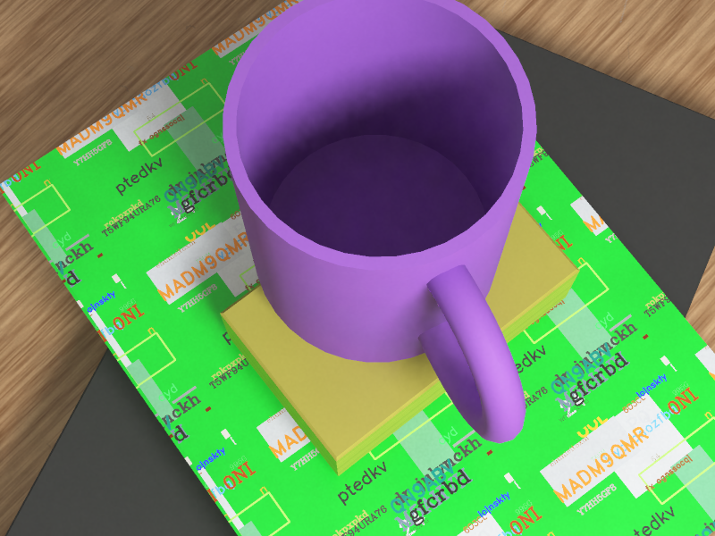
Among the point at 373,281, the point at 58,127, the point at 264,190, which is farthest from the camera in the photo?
the point at 58,127

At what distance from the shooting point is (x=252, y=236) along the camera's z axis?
0.31 meters

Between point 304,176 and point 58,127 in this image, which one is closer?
point 304,176

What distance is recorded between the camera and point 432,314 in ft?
1.04

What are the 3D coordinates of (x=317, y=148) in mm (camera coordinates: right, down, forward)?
(-11, -34, 369)

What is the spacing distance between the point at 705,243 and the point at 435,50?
15.3 cm

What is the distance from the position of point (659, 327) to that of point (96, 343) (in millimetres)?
189

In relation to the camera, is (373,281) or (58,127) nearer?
(373,281)

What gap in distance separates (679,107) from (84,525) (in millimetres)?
240

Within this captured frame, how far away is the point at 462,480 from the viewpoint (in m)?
0.37

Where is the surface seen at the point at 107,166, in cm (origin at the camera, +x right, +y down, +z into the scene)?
(-7.8, -3.2, 40.4)

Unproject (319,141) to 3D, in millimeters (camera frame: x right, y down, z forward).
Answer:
(-11, -36, 365)

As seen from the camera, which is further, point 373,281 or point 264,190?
point 264,190

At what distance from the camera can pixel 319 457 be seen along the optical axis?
37.5 cm

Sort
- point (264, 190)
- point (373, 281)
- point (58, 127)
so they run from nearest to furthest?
point (373, 281)
point (264, 190)
point (58, 127)

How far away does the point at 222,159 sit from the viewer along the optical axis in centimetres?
40.4

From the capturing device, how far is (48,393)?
43.8cm

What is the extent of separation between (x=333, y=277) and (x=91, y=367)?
0.18 metres

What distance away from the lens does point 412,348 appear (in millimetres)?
345

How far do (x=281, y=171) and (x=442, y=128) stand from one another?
0.05 metres

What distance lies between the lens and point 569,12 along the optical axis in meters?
0.48

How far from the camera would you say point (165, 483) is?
401 mm
